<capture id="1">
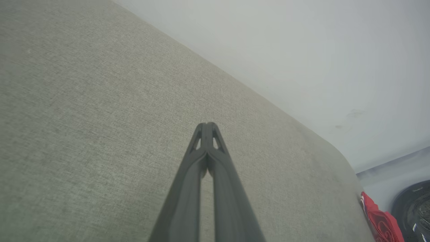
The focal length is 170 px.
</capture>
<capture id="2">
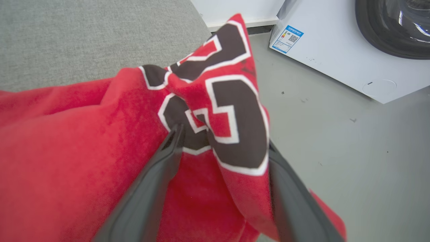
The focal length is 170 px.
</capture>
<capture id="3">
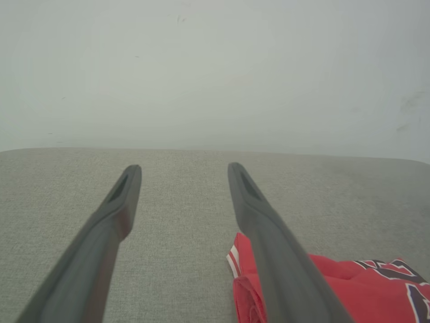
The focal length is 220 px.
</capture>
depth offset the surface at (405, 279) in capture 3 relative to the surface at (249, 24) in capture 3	-11.7 inches.
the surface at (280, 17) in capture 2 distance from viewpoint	26.9 inches.
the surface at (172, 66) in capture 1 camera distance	12.2 inches.
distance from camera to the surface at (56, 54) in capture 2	4.9 inches.
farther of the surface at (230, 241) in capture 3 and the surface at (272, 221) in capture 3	The surface at (230, 241) in capture 3.
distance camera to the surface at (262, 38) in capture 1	22.2 inches.
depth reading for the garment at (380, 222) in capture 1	14.6 inches.
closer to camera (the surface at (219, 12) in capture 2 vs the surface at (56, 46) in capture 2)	The surface at (56, 46) in capture 2.
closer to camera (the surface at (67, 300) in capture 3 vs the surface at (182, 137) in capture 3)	The surface at (67, 300) in capture 3.
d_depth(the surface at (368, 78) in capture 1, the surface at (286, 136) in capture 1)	8.9 inches.
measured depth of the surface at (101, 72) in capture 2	5.1 inches.
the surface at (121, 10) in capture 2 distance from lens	6.7 inches.
